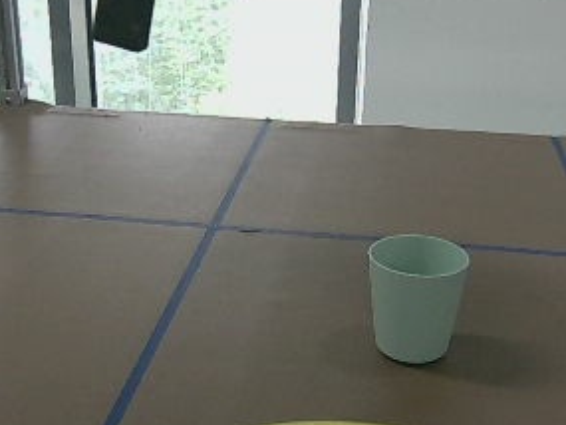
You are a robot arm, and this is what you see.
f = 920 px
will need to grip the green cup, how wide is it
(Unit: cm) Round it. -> Edge to edge, the green cup spans 7 centimetres.
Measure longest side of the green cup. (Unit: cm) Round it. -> The estimate for the length of the green cup is 11 centimetres.
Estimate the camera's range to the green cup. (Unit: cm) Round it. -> Measured from the camera, the green cup is 76 centimetres away.
